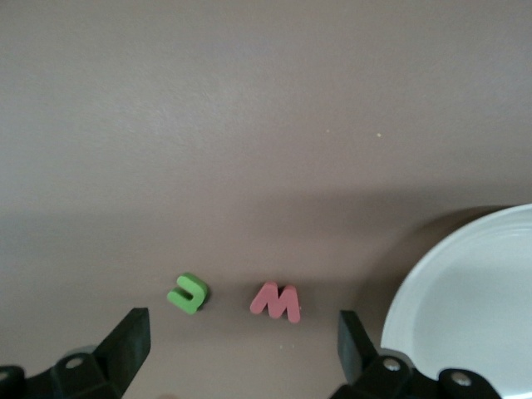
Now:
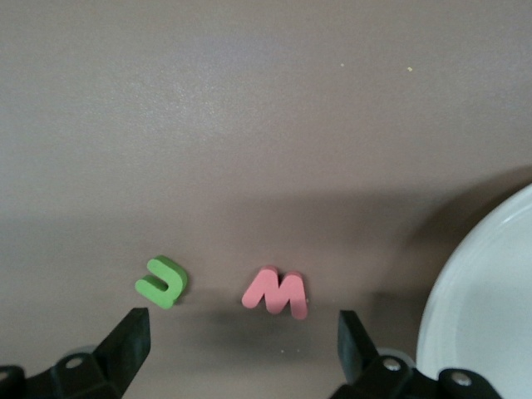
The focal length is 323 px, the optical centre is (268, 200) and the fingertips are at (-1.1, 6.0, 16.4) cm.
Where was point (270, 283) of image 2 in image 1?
[272, 295]
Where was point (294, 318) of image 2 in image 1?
[290, 322]
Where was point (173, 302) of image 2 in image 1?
[196, 309]
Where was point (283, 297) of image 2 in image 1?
[282, 305]
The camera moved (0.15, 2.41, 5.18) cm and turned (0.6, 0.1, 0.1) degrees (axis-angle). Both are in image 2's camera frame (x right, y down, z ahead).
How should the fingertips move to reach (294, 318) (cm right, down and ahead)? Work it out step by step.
Match in image 1: (290, 322)
Lens distortion: small
With the camera's turn undone = (290, 322) rotated by (-0.6, -0.1, -0.1) degrees = (290, 326)
Disparity in y = 326 - 318 = 8 px, too small to triangulate
Depth by eye ~ 18.3 cm
Right of the camera = (x - centre x) * depth / focal length = (294 - 268) * 18.3 / 323 = 1.5 cm
Down from the camera = (y - centre y) * depth / focal length = (318 - 200) * 18.3 / 323 = 6.7 cm
From the fingertips = (right, down, depth) - fingertips = (1.5, 6.7, 18.3) - (-1.1, 6.0, 16.4) = (2.6, 0.7, 1.9) cm
Between the fingers? no
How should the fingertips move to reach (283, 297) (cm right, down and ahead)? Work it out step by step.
Match in image 1: (282, 305)
Lens distortion: small
With the camera's turn undone = (282, 305) rotated by (-0.6, -0.1, -0.1) degrees = (282, 309)
Disparity in y = 309 - 297 = 12 px
Pixels from centre = 309 - 200 = 109 px
Depth = (focal length * move down - pixels from centre * move ahead) / disparity = (323 * 2.41 - 109 * 5.18) / 12 = (778.43 - 564.62) / 12 = 213.81 / 12 = 17.8 cm
Right of the camera = (x - centre x) * depth / focal length = (283 - 268) * 17.8 / 323 = 0.8 cm
Down from the camera = (y - centre y) * depth / focal length = (297 - 200) * 17.8 / 323 = 5.3 cm
From the fingertips = (right, down, depth) - fingertips = (0.8, 5.3, 17.8) - (-1.1, 6.0, 16.4) = (1.9, -0.7, 1.4) cm
Between the fingers? maybe
